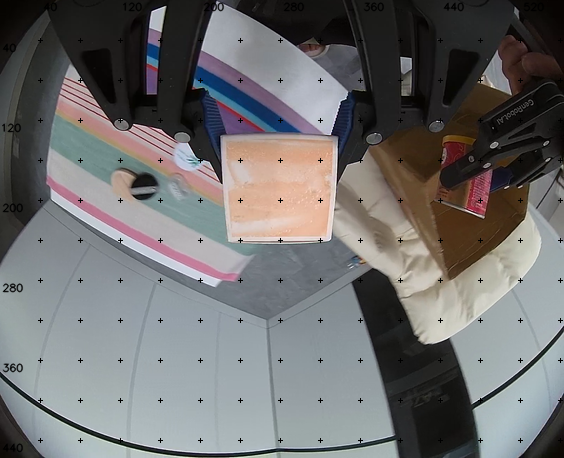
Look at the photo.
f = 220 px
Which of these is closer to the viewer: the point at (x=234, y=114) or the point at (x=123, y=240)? The point at (x=234, y=114)
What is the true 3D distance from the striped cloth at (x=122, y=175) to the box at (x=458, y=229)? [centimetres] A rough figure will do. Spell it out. Seventy-three centimetres
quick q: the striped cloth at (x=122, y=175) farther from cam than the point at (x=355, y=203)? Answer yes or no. No
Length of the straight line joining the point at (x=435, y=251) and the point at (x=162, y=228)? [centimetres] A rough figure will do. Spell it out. Fifty-four centimetres
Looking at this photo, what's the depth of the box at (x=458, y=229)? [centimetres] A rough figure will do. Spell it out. Thirty-nine centimetres
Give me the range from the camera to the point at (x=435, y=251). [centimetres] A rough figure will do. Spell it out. Thirty-one centimetres
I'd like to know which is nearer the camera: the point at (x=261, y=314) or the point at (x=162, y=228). The point at (x=162, y=228)
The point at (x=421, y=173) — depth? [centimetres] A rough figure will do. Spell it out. Twenty-one centimetres
